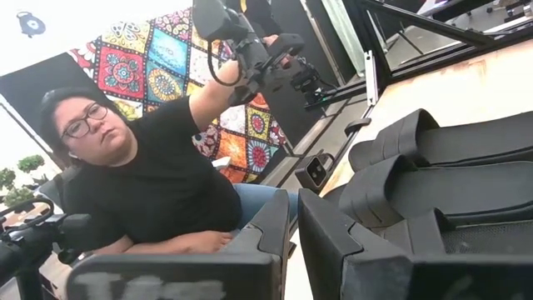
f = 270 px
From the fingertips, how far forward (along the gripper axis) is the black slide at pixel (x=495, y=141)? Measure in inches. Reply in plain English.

About 7.8 inches along the axis.

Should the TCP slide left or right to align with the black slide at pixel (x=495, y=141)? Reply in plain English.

Should be right.

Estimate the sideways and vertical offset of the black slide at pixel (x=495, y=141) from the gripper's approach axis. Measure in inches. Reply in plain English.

You'd move 9.8 inches right and 1.6 inches down.

